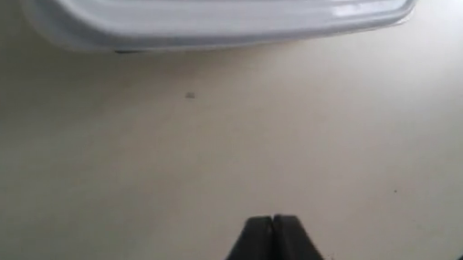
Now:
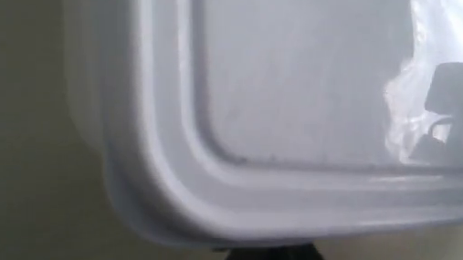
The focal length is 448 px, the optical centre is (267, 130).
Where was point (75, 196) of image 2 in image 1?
[34, 45]
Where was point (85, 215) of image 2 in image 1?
[45, 59]
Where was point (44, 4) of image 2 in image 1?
out of view
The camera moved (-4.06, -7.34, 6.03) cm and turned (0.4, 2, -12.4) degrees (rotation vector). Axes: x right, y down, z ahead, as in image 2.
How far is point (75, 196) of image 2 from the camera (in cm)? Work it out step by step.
Match in image 1: (34, 45)
Lens distortion: small
With the camera's turn undone = (34, 45) rotated by (-0.4, -2, 12.4) degrees = (38, -4)
Disparity in y = -4 − 196 = -200 px
Pixels from centre = -4 − 130 = -134 px
Depth = (focal length × move down − pixels from centre × move ahead) ÷ disparity = (448 × (-7.34) − (-134) × 6.03) ÷ (-200) = (-3288.32 − (-808.02)) ÷ (-200) = -2480.3 ÷ (-200) = 12.4 cm
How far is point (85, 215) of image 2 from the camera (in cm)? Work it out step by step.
Match in image 1: (45, 59)
Lens distortion: small
With the camera's turn undone = (45, 59) rotated by (-0.4, -2, 12.4) degrees = (46, 13)
Disparity in y = 13 − 215 = -202 px
Pixels from centre = 13 − 130 = -117 px
Depth = (focal length × move down − pixels from centre × move ahead) ÷ disparity = (448 × (-7.34) − (-117) × 6.03) ÷ (-202) = (-3288.32 − (-705.51)) ÷ (-202) = -2582.81 ÷ (-202) = 12.8 cm
